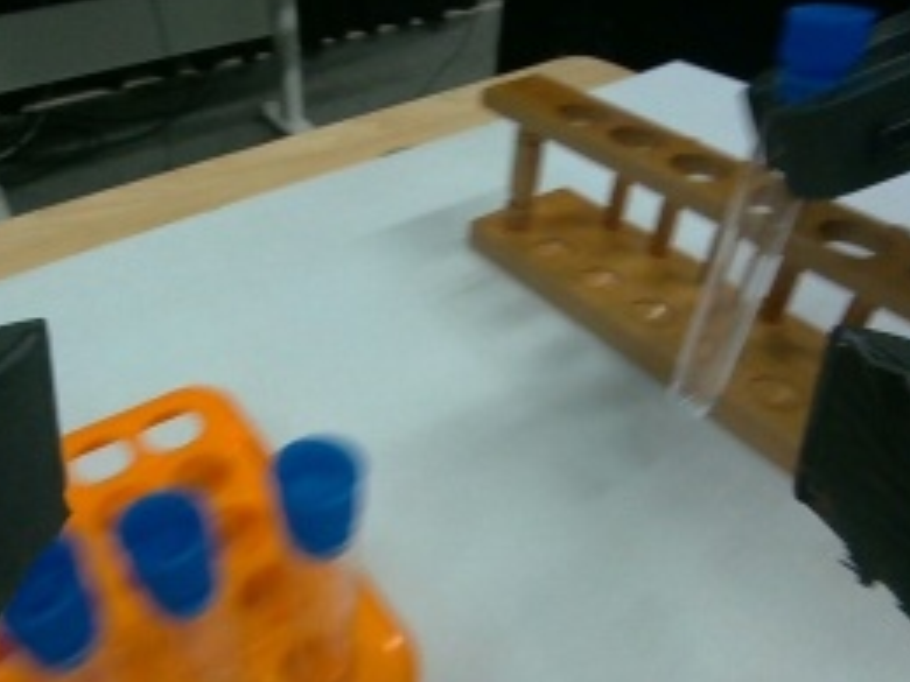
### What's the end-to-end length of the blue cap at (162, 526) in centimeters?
2

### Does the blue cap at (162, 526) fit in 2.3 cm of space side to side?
yep

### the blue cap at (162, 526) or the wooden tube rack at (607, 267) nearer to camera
blue cap

